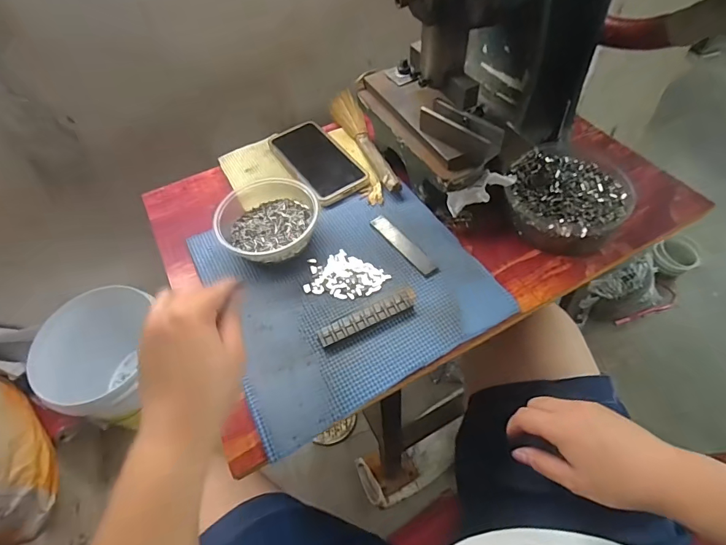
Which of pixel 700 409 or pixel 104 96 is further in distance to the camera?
pixel 700 409

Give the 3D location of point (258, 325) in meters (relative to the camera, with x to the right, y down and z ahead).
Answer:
(-0.108, 0.055, 0.436)

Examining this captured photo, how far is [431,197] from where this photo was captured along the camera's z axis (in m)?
0.512

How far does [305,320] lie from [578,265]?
301mm

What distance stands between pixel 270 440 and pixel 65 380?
30.02 inches

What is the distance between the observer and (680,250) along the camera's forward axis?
1312mm

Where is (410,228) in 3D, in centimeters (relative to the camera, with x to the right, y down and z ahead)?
(5.6, -5.2, 49.5)

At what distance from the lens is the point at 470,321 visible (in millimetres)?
425

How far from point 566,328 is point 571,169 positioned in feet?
0.633

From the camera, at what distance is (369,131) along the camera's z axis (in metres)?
0.590

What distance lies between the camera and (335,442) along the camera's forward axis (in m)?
1.108

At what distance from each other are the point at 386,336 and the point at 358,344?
0.029 meters

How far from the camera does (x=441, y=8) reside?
0.378 meters

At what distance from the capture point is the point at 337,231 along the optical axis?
0.499 metres

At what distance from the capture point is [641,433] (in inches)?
13.36

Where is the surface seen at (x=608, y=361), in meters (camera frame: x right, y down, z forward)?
(0.688, 0.250, 1.198)

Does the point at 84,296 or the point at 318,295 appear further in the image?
the point at 84,296

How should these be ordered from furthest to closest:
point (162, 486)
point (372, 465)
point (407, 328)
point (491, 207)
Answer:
1. point (372, 465)
2. point (491, 207)
3. point (407, 328)
4. point (162, 486)

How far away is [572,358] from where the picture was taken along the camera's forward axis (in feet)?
1.694

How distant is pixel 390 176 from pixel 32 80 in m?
0.538

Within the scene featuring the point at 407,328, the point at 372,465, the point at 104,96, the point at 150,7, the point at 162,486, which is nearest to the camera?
the point at 162,486

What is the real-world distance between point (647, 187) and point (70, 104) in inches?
32.55

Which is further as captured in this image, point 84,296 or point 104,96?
point 84,296
